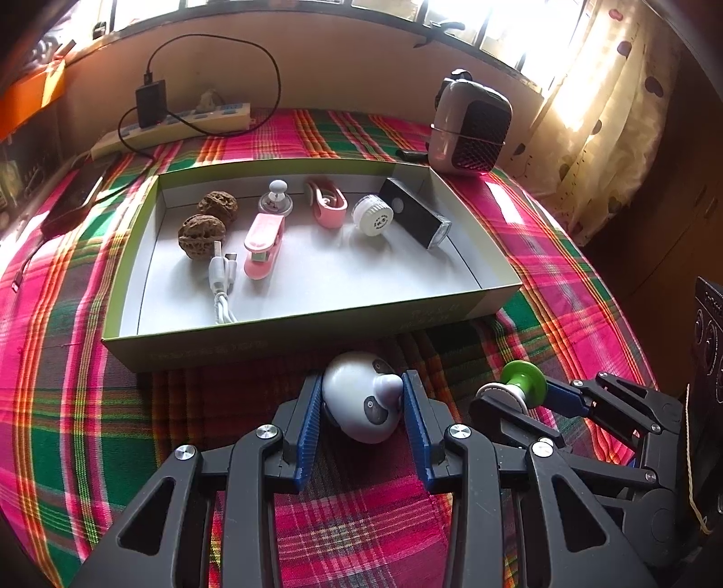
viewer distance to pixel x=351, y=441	0.121 m
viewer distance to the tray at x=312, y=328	0.124 m
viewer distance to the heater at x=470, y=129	0.263 m
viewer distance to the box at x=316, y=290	0.167 m
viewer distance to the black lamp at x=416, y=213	0.206 m
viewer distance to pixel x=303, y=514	0.096 m
